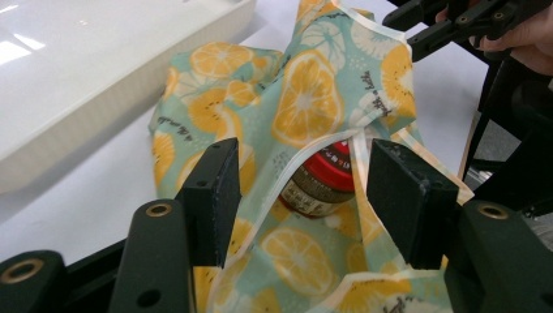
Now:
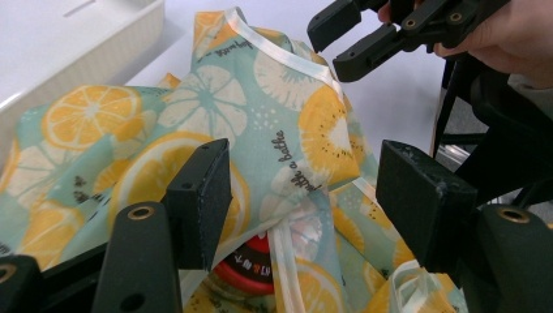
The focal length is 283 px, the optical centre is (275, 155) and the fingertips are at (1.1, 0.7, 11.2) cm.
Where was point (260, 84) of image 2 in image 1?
[354, 41]
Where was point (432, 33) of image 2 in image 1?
[479, 27]
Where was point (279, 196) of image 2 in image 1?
[363, 111]
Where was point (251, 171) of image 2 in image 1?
[346, 93]
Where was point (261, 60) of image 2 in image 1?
[355, 27]
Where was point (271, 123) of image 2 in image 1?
[361, 66]
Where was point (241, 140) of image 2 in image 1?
[341, 72]
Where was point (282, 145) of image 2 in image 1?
[368, 79]
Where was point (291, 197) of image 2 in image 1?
[370, 114]
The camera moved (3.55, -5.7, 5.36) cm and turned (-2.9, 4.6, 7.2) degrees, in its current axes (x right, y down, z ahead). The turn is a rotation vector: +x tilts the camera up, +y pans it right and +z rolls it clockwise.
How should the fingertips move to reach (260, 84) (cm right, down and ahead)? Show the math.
Match in image 1: (354, 41)
Lens distortion: small
With the camera's turn undone = (354, 41) rotated by (2.9, -4.6, -7.2) degrees = (316, 18)
Parallax in y = 18 - 84 = -66 px
Pixels from centre = 18 - 155 = -137 px
Depth = (focal length * move down - pixels from centre * move ahead) / parallax = (283 * (-5.7) - (-137) * 5.36) / (-66) = (-1613.1 - (-734.32)) / (-66) = -878.78 / (-66) = 13.3 cm
Right of the camera = (x - centre x) * depth / focal length = (260 - 275) * 13.3 / 283 = -0.7 cm
Down from the camera = (y - centre y) * depth / focal length = (84 - 155) * 13.3 / 283 = -3.3 cm
Offset = (right, down, depth) - fingertips = (-0.7, -3.3, 13.3) - (1.1, 0.7, 11.2) = (-1.8, -4.0, 2.1) cm
Between the fingers? no
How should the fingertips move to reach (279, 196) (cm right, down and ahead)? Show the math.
Match in image 1: (363, 111)
Lens distortion: small
With the camera's turn undone = (363, 111) rotated by (2.9, -4.6, -7.2) degrees = (332, 88)
Parallax in y = 88 - 196 = -108 px
Pixels from centre = 88 - 155 = -67 px
Depth = (focal length * move down - pixels from centre * move ahead) / parallax = (283 * (-5.7) - (-67) * 5.36) / (-108) = (-1613.1 - (-359.12)) / (-108) = -1253.98 / (-108) = 11.6 cm
Right of the camera = (x - centre x) * depth / focal length = (279 - 275) * 11.6 / 283 = 0.2 cm
Down from the camera = (y - centre y) * depth / focal length = (196 - 155) * 11.6 / 283 = 1.7 cm
Offset = (right, down, depth) - fingertips = (0.2, 1.7, 11.6) - (1.1, 0.7, 11.2) = (-0.9, 1.0, 0.4) cm
Between the fingers? maybe
